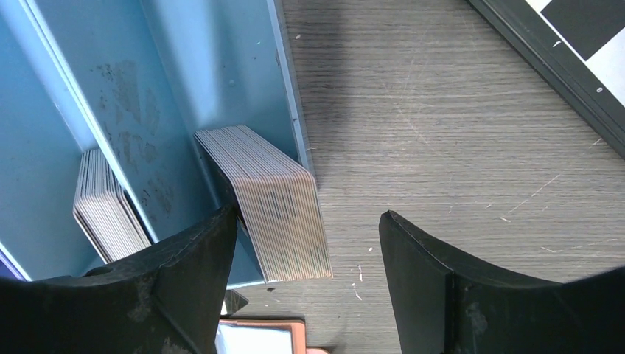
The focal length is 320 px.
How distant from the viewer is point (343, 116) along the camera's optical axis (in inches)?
7.43

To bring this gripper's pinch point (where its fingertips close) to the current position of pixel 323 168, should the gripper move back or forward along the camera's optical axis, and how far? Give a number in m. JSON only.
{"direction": "forward", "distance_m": 0.056}

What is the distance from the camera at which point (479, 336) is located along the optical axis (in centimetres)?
6.3

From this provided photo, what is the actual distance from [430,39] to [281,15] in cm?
7.8

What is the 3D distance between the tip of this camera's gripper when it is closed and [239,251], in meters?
0.043

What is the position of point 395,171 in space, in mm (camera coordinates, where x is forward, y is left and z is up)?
(205, -52, 4)

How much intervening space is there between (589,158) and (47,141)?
32.3cm

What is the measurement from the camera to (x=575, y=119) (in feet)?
0.613

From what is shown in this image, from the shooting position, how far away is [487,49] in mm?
169

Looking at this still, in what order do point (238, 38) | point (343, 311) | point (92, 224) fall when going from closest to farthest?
point (92, 224) → point (238, 38) → point (343, 311)

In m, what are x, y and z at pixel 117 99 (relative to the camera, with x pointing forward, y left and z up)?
(0.130, 0.081, 0.032)

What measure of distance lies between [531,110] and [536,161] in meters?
0.036

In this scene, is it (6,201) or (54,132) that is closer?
(6,201)

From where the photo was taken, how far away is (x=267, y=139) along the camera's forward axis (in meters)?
0.194

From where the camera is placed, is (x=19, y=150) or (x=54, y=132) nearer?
(x=19, y=150)

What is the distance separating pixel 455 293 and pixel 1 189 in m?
0.197

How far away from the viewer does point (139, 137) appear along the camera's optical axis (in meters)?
0.141

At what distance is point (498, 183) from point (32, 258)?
0.270 metres

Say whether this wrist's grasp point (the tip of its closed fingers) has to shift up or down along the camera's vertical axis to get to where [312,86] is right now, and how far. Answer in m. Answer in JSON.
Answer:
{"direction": "up", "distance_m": 0.069}

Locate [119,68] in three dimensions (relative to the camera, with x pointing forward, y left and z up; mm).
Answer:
(135, 83, 47)

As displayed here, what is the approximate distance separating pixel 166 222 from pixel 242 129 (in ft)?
0.218

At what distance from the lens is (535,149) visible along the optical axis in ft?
0.644

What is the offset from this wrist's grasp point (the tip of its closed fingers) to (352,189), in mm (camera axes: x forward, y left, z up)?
(63, -29, 9)

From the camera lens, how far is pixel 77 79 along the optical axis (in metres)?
0.111

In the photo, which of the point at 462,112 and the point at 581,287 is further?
the point at 462,112

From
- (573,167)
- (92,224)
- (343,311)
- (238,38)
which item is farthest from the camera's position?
(343,311)

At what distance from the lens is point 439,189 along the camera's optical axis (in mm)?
211
